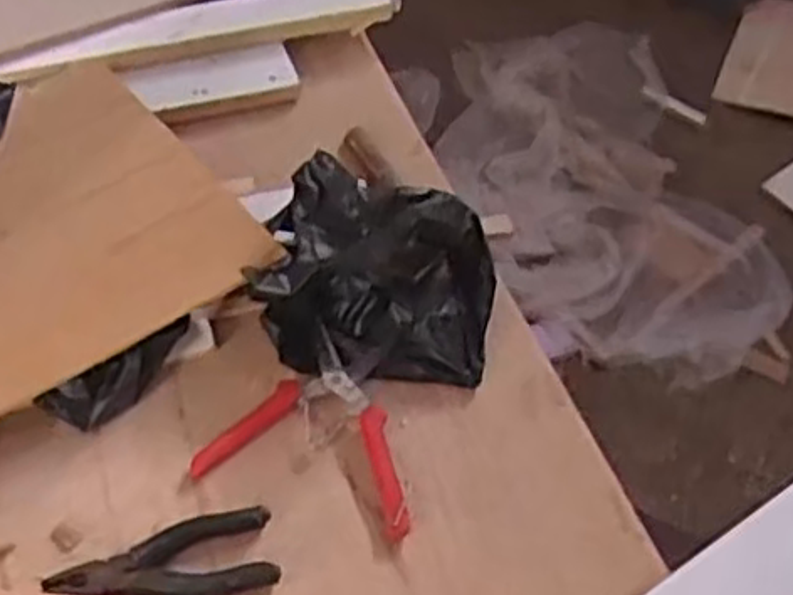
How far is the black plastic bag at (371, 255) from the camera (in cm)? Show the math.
Edges: (247, 279), (496, 279)
Actual size ≈ 18.7 cm
Size in pixels = 496 - 247 = 249 px
Focal length ≈ 1040 px
Distance from the camera = focal length * actual size / size in pixels = 1040 * 18.7 / 249 = 78.1 cm
